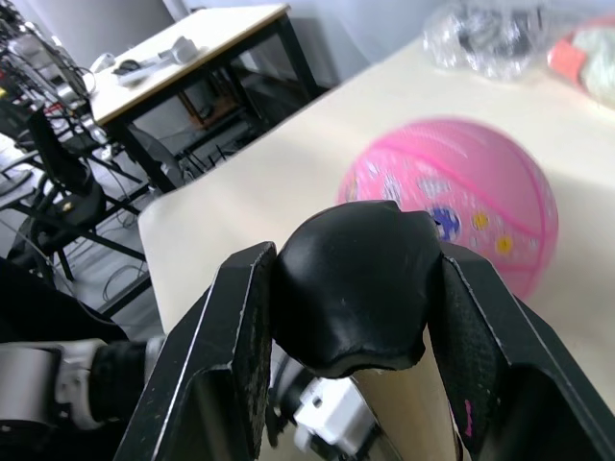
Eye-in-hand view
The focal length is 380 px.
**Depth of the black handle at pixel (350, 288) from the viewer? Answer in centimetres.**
7.7 cm.

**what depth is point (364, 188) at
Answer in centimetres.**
28.3 cm.

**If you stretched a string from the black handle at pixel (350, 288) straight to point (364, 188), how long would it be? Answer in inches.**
8.4 in.

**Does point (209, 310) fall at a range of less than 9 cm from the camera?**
Yep.

